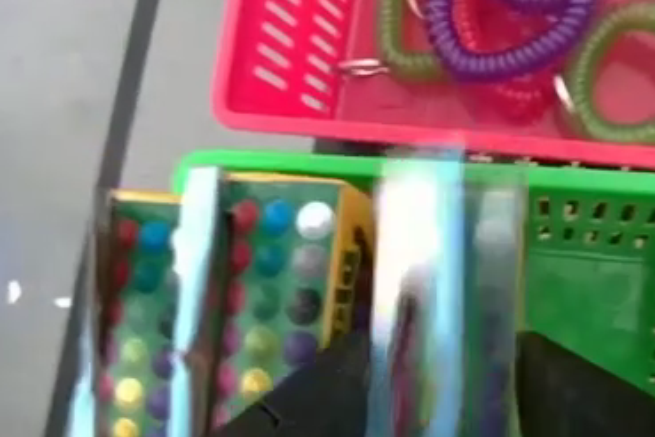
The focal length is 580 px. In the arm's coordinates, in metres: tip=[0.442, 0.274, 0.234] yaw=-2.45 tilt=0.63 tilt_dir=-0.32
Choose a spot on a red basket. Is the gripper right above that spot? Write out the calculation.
Red basket: pixel (432, 109)
Going straight down, the gripper lands at: (444, 361)
Error right in the picture ≈ -0.024 m
Error up in the picture ≈ 0.087 m
Picture right, in the arm's axes = (cos(yaw), sin(yaw)) = (cos(-2.45), sin(-2.45)) = (-0.770, -0.638)
Picture up, in the arm's axes = (-sin(yaw), cos(yaw)) = (0.638, -0.770)
Move = error right × picture right + error up × picture up = -0.024 × (-0.770, -0.638) + 0.087 × (0.638, -0.770) = (0.074, -0.052) m
Target = tip + move = (0.442, 0.274) + (0.074, -0.052) = (0.516, 0.222) m
Length of the move = √(0.074² + (-0.052)²) = 0.090 m
Lined up (within 0.02 m)? 0.090 ≥ 0.02, so no
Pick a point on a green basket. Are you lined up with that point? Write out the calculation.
Green basket: pixel (654, 274)
Going straight down, the gripper lands at: (444, 361)
Error right in the picture ≈ 0.042 m
Error up in the picture ≈ 0.026 m
Picture right, in the arm's axes = (cos(yaw), sin(yaw)) = (cos(-2.45), sin(-2.45)) = (-0.770, -0.638)
Picture up, in the arm's axes = (-sin(yaw), cos(yaw)) = (0.638, -0.770)
Move = error right × picture right + error up × picture up = 0.042 × (-0.770, -0.638) + 0.026 × (0.638, -0.770) = (-0.016, -0.047) m
Target = tip + move = (0.442, 0.274) + (-0.016, -0.047) = (0.426, 0.227) m
Length of the move = √((-0.016)² + (-0.047)²) = 0.050 m
Lined up (within 0.02 m)? 0.050 ≥ 0.02, so no
